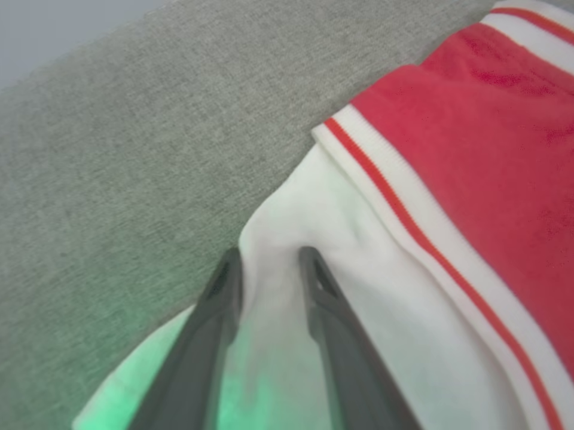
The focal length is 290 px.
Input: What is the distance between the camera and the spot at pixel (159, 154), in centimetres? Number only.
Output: 12.5
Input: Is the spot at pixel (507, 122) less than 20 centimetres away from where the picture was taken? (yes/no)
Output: Yes
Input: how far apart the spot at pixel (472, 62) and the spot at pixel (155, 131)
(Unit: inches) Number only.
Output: 5.9
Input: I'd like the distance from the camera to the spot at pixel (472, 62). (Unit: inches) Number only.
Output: 5.4
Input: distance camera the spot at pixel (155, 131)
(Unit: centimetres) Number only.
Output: 12.8
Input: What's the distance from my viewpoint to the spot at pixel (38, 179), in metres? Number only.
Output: 0.121
